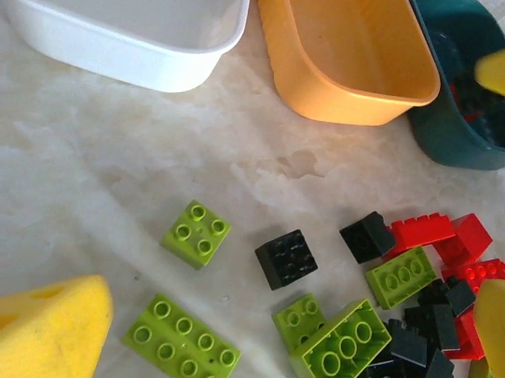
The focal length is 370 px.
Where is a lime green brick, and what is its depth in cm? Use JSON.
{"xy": [399, 278], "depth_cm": 29.7}
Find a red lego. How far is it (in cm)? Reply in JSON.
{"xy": [462, 249], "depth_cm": 32.4}
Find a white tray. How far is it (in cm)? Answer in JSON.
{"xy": [145, 11], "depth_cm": 31.2}
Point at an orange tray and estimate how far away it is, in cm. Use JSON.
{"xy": [353, 62], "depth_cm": 40.8}
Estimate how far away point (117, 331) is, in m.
0.207
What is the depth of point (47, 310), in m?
0.072
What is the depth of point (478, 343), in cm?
28.0
